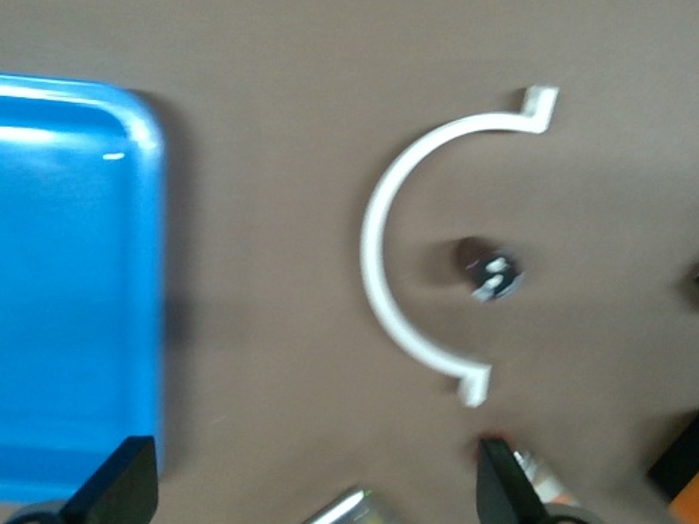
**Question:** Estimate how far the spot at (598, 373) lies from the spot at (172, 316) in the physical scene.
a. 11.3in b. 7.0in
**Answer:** a. 11.3in

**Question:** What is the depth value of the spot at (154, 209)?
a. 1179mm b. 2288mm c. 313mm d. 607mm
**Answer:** c. 313mm

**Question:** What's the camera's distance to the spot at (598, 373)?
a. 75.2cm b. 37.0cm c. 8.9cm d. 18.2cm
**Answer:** b. 37.0cm

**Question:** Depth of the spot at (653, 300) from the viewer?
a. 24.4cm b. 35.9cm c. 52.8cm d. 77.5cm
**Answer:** b. 35.9cm

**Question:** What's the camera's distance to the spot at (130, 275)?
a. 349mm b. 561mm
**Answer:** a. 349mm

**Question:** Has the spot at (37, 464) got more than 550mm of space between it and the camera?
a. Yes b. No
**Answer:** b. No

